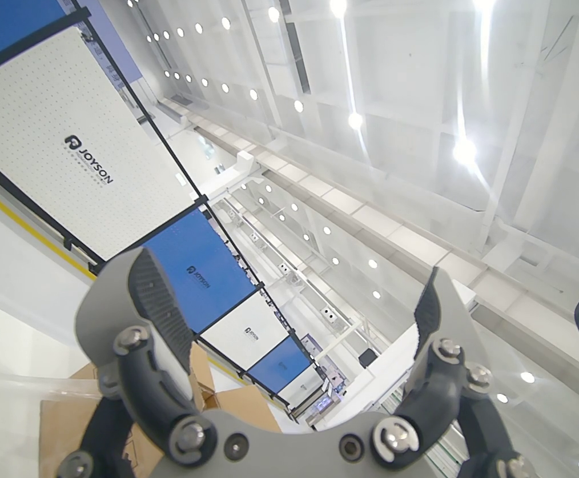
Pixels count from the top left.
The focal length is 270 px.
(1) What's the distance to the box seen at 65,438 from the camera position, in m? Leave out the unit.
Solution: 0.34
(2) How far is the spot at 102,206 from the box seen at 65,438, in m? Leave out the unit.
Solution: 2.24
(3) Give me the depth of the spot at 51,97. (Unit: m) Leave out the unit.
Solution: 1.72
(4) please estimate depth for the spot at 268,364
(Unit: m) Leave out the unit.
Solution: 4.49
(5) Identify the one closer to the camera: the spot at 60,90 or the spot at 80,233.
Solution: spot at 60,90
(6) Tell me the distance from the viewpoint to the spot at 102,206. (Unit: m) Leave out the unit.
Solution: 2.17
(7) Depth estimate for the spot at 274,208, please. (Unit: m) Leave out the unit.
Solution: 9.10
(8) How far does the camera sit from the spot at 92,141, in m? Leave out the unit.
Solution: 1.95
